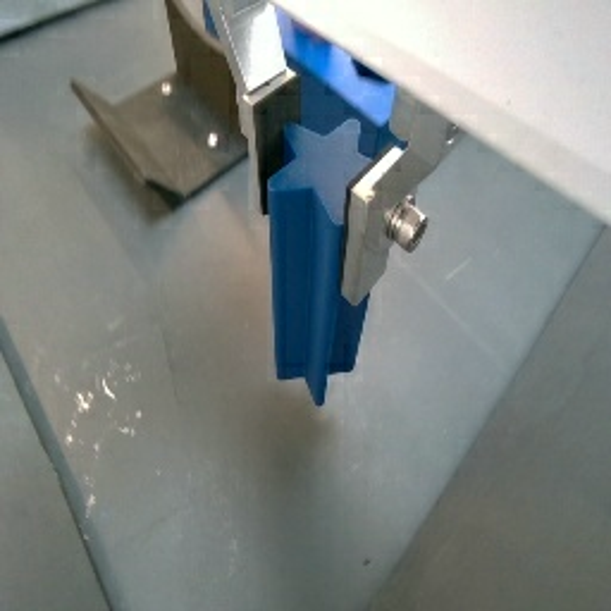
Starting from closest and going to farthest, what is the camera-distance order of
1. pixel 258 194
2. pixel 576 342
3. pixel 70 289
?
pixel 258 194, pixel 576 342, pixel 70 289

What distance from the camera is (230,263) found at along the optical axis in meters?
0.285

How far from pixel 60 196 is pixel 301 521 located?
10.75 inches

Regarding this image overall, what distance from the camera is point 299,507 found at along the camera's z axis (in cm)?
21.4

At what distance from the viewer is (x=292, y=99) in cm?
13.7

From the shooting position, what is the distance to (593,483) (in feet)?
0.562

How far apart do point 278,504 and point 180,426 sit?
70 mm

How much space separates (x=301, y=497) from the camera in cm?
21.6

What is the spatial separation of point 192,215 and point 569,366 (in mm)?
278

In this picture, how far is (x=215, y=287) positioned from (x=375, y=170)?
190 mm

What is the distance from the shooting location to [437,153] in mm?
95

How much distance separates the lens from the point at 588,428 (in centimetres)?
19.2

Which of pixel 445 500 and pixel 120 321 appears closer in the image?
pixel 445 500

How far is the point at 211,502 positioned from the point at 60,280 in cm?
17.0

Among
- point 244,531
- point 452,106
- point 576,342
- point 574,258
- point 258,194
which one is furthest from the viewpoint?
point 574,258

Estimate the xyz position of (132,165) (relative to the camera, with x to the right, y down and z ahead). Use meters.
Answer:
(-0.122, -0.077, 0.273)

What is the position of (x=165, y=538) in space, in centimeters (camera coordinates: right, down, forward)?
(-7.3, 9.6, 20.4)

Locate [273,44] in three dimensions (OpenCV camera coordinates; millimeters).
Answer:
(-9, -68, 128)

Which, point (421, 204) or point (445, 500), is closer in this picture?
point (445, 500)

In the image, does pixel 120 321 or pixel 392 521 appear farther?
pixel 120 321

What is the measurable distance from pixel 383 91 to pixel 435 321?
14.7 cm

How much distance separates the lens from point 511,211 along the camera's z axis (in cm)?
32.4

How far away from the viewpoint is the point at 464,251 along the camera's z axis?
30.1 centimetres
